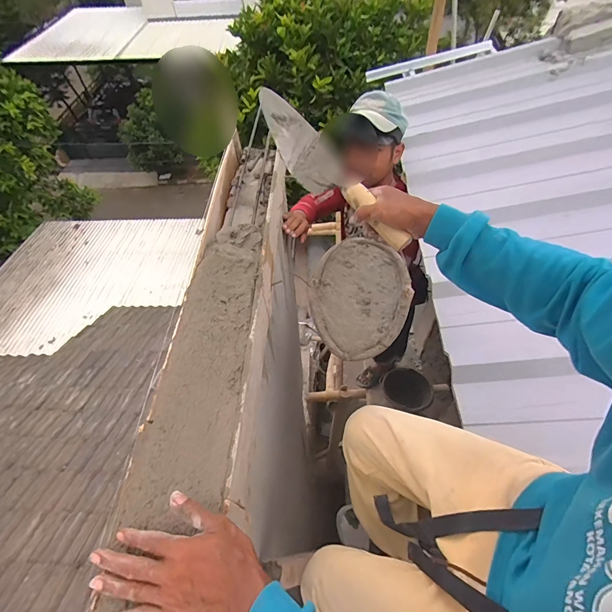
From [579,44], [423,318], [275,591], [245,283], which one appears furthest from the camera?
[423,318]

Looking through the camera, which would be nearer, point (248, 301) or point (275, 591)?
point (275, 591)

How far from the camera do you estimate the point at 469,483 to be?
0.51 meters

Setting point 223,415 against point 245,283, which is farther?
point 245,283

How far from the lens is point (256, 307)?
1.984 ft

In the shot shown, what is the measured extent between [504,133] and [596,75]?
12.99 inches

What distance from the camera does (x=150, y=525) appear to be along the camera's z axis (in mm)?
417

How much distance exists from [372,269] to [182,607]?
609 millimetres

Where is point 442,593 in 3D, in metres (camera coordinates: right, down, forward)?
(0.175, 0.368, 0.450)

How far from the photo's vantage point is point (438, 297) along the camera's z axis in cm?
81.8

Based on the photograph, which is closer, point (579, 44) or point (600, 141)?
point (600, 141)

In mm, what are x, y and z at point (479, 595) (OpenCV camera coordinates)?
(200, 333, 403)

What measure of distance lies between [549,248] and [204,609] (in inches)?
21.40

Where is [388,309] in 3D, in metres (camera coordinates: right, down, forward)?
(0.165, 0.007, 0.703)

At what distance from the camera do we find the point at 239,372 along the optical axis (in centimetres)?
52.9

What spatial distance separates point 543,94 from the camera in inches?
45.59

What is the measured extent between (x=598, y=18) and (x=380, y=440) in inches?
64.81

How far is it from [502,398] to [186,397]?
56.7 cm

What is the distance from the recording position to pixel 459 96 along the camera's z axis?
49.60 inches

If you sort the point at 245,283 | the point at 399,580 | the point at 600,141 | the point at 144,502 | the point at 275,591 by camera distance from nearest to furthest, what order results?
the point at 275,591
the point at 144,502
the point at 399,580
the point at 245,283
the point at 600,141

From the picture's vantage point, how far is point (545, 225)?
87.1 centimetres

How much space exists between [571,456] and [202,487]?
1.904ft

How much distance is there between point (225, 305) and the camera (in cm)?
60.4
